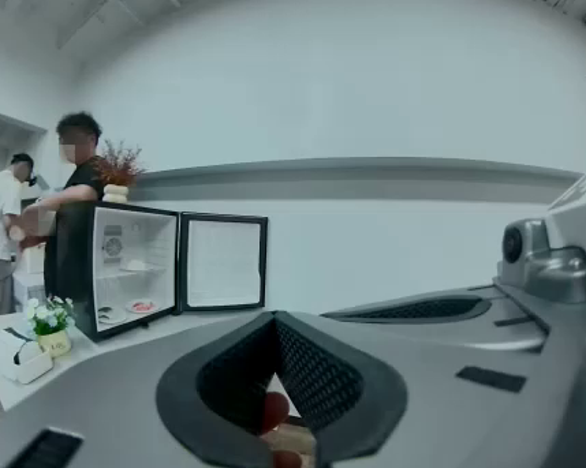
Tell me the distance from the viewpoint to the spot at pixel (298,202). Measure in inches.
Approximately 39.3 inches.
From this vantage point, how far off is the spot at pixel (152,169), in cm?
It's roughly 102.8 centimetres from the lens.
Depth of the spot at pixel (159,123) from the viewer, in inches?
40.5 inches from the camera.
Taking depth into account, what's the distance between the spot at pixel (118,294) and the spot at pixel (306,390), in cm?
Looks like 105.6 centimetres.
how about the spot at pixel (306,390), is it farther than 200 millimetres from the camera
nope
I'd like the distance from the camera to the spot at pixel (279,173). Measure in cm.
I'd estimate 101.5 centimetres.
